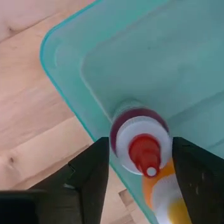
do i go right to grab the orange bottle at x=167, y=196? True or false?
True.

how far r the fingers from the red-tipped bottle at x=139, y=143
0.016 m.

